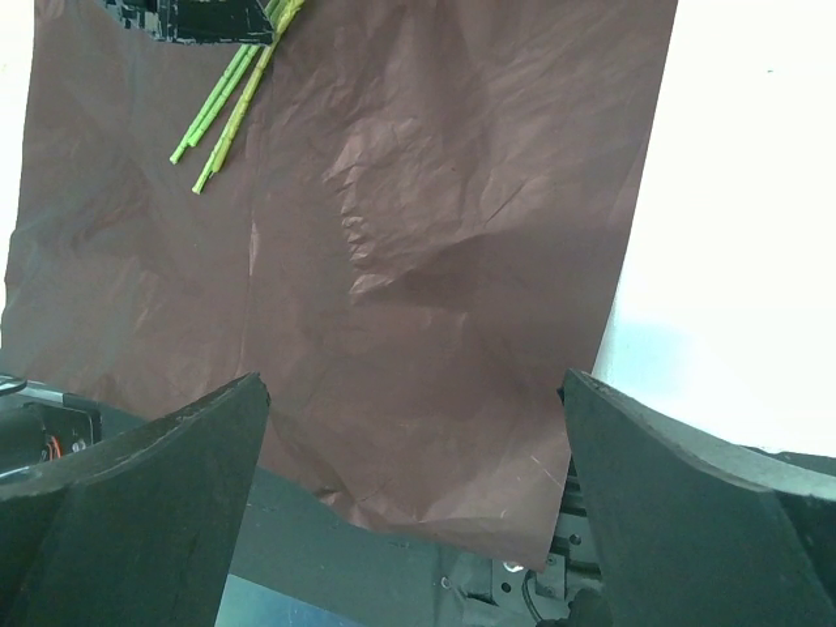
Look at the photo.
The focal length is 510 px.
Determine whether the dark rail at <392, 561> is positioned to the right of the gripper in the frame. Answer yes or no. no
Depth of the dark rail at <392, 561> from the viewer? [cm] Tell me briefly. Somewhere near 34.9 cm.
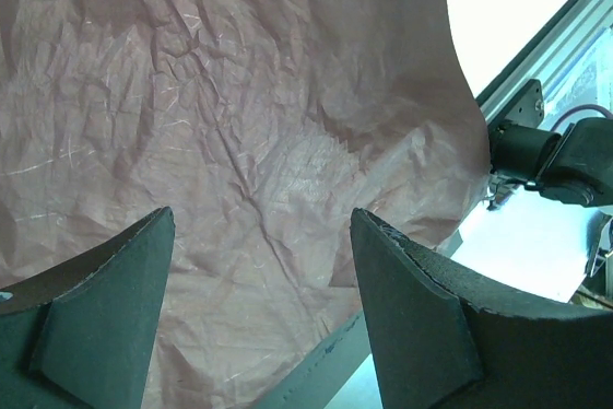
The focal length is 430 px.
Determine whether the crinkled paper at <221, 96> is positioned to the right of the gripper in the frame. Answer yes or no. no
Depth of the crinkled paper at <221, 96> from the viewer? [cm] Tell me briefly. Somewhere near 30.7 cm.
